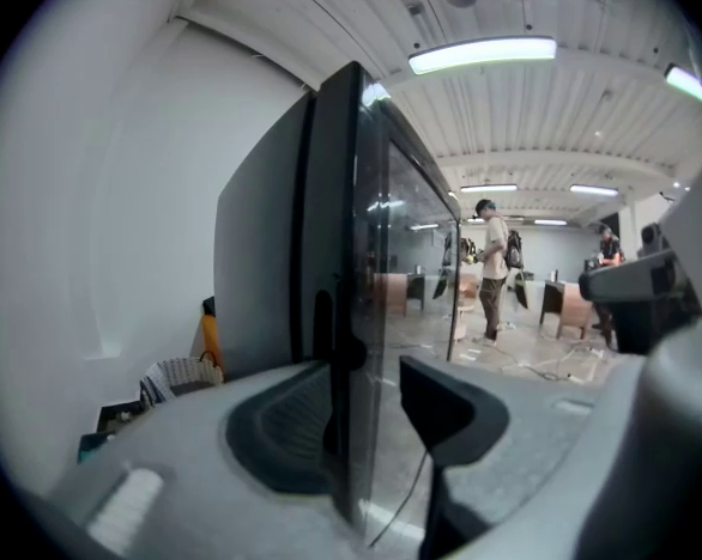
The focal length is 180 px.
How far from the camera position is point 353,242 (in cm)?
9.3

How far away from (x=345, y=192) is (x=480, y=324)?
10.299 ft

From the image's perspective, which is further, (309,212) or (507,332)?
(507,332)

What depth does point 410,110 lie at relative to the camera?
1.685 meters

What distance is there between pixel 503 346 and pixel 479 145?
3.019 metres

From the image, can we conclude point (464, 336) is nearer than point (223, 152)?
No

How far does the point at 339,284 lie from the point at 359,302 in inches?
0.58

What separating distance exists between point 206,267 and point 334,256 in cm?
132.9

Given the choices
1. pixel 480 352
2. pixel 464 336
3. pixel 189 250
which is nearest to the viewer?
pixel 189 250

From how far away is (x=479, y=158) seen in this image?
228.2 centimetres

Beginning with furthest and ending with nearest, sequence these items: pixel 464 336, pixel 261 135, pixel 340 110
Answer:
pixel 464 336 > pixel 261 135 > pixel 340 110

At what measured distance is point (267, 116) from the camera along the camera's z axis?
1116 millimetres

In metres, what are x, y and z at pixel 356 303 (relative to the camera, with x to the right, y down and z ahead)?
(0.003, 0.013, 0.097)

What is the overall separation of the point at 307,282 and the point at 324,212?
42 mm

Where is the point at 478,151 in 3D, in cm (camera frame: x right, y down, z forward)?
(216.5, -218.2, 224.0)

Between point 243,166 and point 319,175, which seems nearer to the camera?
point 319,175

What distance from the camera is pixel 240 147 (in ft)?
3.386

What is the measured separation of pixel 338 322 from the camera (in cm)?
9.7

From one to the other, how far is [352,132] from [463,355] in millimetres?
1978

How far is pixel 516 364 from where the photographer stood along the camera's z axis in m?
1.280

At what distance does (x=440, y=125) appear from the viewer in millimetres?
1855

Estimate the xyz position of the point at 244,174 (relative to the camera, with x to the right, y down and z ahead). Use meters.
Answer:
(-0.109, -0.106, 0.152)

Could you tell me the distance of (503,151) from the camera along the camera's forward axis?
2031mm
